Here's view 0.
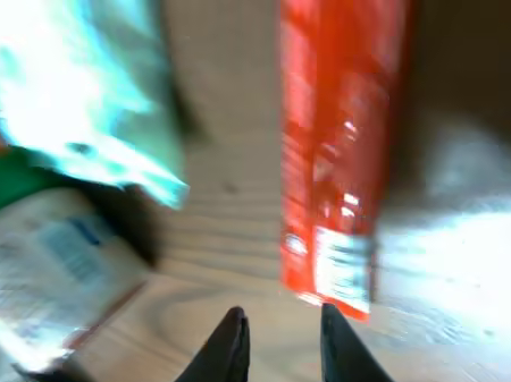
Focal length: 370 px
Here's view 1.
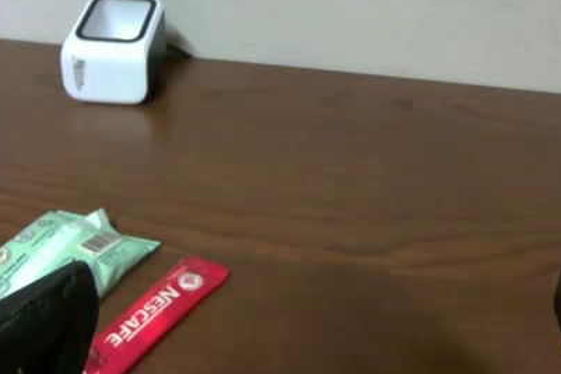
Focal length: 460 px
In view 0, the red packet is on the right.
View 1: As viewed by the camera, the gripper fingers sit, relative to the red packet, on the right.
